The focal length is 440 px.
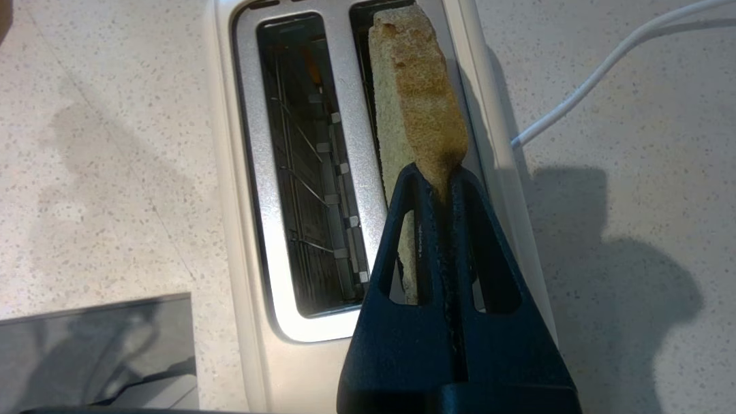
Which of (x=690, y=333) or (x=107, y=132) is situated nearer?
(x=690, y=333)

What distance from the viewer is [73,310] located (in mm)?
345

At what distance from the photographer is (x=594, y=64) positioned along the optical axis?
1.127 feet

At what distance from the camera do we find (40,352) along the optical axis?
1.124ft

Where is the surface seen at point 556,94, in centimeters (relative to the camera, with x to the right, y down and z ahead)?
(15.1, -9.1, 34.3)

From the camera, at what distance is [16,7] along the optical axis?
0.382m

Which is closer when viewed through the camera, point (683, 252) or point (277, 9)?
point (277, 9)

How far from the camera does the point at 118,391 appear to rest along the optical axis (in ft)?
1.098

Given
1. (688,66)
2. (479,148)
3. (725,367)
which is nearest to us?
(479,148)

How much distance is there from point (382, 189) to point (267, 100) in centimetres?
6.2

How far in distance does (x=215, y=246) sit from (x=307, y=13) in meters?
0.210

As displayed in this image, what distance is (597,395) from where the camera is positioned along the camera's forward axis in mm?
310

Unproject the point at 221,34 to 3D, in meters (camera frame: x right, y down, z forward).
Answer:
(-0.062, -0.074, 0.189)

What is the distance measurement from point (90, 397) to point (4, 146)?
209mm

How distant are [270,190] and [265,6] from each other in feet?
0.267

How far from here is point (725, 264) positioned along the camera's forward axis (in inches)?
12.43

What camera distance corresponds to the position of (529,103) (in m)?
0.343

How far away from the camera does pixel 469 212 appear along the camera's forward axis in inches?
4.05

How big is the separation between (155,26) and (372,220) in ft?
1.006

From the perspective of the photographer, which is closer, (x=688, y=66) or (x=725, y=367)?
(x=725, y=367)

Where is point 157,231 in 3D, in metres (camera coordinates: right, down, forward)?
(-0.161, 0.019, 0.348)

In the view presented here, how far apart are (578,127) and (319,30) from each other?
0.237 metres

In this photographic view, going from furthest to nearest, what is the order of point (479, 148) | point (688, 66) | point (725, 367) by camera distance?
point (688, 66)
point (725, 367)
point (479, 148)
